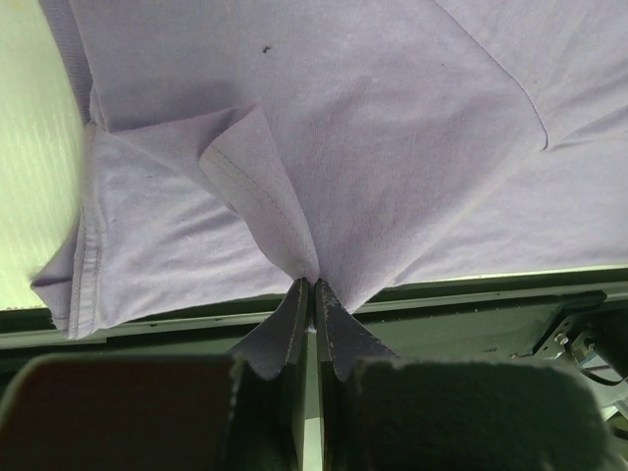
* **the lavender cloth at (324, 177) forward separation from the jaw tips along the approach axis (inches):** 2.8
